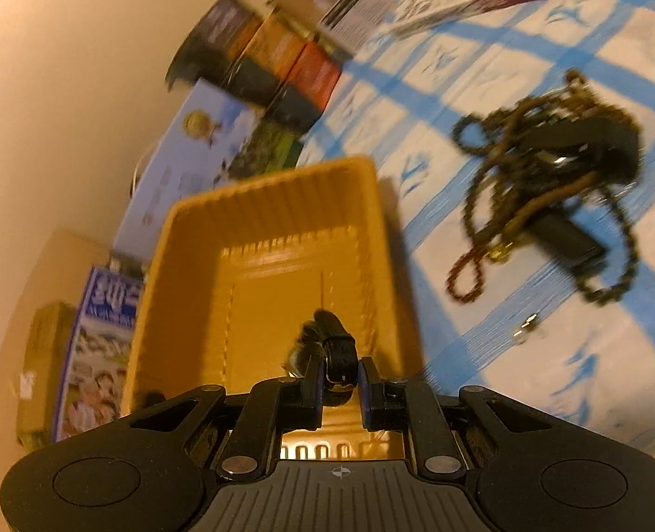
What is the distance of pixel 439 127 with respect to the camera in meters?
0.286

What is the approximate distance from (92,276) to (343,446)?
0.417 metres

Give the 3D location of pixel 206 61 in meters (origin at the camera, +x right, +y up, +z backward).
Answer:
(-0.179, 0.302, -0.424)

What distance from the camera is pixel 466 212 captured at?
0.228 meters

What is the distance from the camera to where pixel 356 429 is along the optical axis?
22.4 centimetres

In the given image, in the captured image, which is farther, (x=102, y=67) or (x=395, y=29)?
(x=102, y=67)

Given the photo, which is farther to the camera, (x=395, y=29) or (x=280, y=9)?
(x=280, y=9)

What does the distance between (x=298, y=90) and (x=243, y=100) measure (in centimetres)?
8.6

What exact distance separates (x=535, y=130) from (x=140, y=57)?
1.186 metres

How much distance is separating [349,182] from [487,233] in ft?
0.444

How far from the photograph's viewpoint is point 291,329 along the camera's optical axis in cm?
29.6

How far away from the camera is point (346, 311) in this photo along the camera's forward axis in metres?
0.283

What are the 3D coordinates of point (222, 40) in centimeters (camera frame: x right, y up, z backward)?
(-15.9, 33.8, -42.0)

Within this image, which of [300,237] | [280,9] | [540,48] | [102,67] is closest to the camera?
[540,48]

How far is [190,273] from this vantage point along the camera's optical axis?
32.4 centimetres

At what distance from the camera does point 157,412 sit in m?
0.072

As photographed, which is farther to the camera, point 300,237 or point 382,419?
point 300,237

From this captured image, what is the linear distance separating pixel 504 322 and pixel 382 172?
0.659ft

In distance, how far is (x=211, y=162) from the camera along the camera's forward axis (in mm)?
435

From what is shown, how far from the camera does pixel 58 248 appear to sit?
1.104 metres

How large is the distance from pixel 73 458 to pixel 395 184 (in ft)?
1.003

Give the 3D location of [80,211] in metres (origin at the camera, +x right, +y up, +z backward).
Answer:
(-1.022, 0.237, -1.154)

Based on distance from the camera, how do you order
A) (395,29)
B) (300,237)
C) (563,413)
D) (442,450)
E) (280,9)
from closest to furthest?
(442,450), (563,413), (300,237), (395,29), (280,9)
